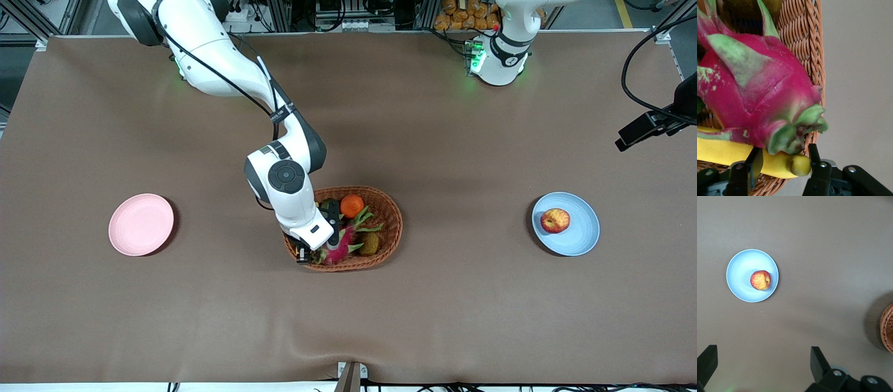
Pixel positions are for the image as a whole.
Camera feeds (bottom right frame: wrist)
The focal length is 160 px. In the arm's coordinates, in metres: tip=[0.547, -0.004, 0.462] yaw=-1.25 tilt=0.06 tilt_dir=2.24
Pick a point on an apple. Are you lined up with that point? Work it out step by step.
Apple: pixel (760, 280)
Going straight down, the gripper lands at: (778, 298)
Error right in the picture: about -0.058 m
Error up in the picture: about 0.073 m
Picture right, in the arm's axes = (cos(yaw), sin(yaw)) = (cos(-1.25), sin(-1.25)) = (0.315, -0.949)
Picture up, in the arm's axes = (-sin(yaw), cos(yaw)) = (0.949, 0.315)
Move = error right * picture right + error up * picture up = -0.058 * (0.315, -0.949) + 0.073 * (0.949, 0.315) = (0.051, 0.078) m
Target = tip + move = (0.547, -0.004) + (0.051, 0.078) = (0.598, 0.074) m
Length of the move = sqrt(0.051^2 + 0.078^2) = 0.093 m
Lined up (within 0.02 m)? 0.093 >= 0.02, so no
